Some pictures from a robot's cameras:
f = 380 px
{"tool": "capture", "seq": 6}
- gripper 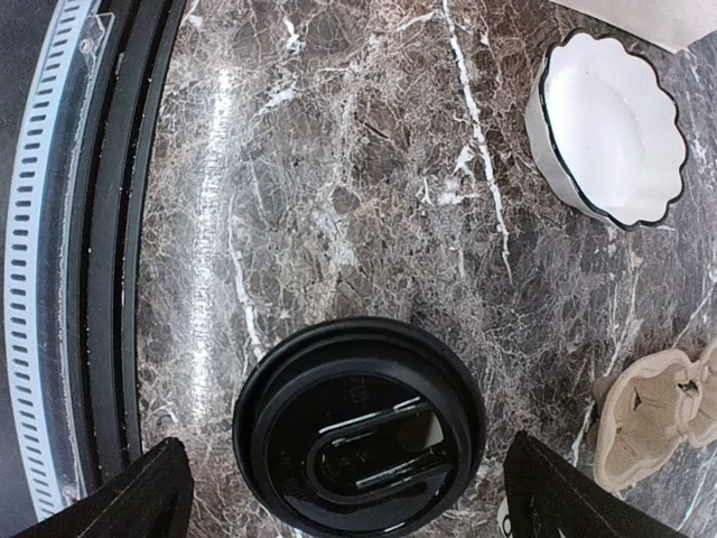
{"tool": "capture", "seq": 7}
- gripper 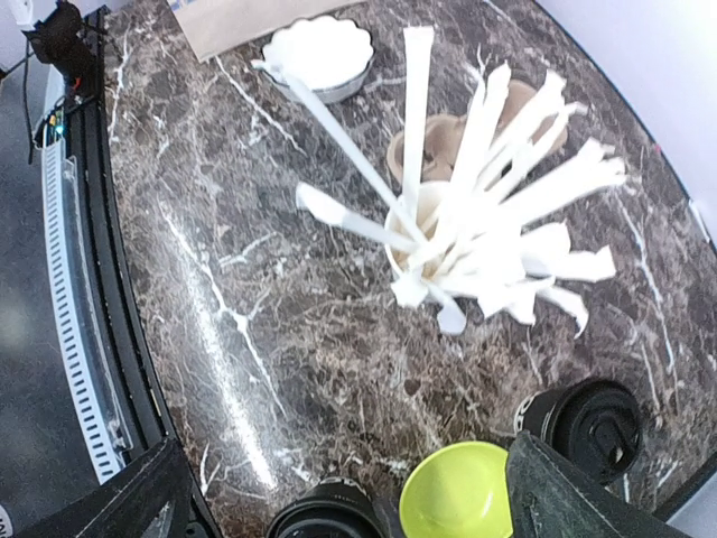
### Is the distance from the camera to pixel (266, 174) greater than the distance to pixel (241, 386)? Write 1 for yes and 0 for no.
1

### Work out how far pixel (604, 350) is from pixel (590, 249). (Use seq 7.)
Approx. 11.4cm.

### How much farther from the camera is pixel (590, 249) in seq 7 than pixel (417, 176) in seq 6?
14.3cm.

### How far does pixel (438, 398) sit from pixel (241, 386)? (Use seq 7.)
Approx. 19.2cm.

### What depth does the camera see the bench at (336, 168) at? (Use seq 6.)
Approx. 22.8cm.

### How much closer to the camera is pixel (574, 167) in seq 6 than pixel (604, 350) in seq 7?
11.7cm.

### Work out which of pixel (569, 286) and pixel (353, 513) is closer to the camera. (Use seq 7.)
Pixel (353, 513).

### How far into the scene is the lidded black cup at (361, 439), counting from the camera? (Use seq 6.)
Approx. 10.9cm.

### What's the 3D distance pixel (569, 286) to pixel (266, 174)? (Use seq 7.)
Approx. 35.6cm.

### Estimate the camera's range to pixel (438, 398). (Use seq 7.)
Approx. 34.5cm.

